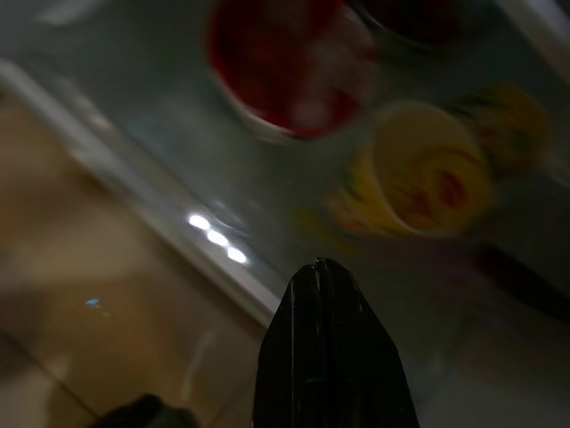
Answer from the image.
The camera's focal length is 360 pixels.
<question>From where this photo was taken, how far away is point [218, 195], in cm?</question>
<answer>28.3</answer>
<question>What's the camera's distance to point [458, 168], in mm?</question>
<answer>226</answer>
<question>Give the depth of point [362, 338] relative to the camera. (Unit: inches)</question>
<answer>3.0</answer>
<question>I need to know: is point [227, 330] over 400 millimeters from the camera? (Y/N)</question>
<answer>Y</answer>
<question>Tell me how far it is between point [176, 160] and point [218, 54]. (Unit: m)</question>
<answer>0.089</answer>
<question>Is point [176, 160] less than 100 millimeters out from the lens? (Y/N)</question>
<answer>N</answer>
